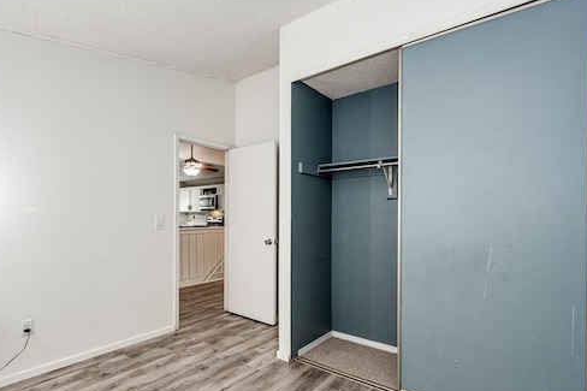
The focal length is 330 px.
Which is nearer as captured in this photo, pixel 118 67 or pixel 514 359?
pixel 514 359

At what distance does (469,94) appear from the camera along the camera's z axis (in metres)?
2.02

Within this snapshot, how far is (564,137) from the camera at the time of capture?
5.72ft

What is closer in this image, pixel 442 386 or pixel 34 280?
pixel 442 386

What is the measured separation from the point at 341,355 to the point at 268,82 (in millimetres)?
2967

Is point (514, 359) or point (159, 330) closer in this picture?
point (514, 359)

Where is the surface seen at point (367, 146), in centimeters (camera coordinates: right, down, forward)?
(67, -45, 312)

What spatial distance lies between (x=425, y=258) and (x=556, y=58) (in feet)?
4.07

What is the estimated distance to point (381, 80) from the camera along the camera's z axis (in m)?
2.91

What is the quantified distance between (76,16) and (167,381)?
286 cm

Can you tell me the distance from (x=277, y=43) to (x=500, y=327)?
2.87m

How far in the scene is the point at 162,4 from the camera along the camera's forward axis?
241cm

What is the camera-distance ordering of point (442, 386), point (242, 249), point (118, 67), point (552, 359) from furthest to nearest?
1. point (242, 249)
2. point (118, 67)
3. point (442, 386)
4. point (552, 359)

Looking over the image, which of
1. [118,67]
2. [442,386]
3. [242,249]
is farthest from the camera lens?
[242,249]

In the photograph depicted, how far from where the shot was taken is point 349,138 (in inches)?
127

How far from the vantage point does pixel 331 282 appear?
3.26 meters

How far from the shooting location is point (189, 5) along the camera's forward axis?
246 cm

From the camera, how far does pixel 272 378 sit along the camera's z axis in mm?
2420

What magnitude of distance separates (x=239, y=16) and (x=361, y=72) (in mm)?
1073

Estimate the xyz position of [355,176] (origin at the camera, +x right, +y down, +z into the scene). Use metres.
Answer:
(0.57, -0.17, 3.15)

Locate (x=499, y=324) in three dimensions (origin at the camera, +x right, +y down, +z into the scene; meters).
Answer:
(1.14, 0.72, 1.87)

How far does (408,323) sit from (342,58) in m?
1.94

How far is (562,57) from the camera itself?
1.77m
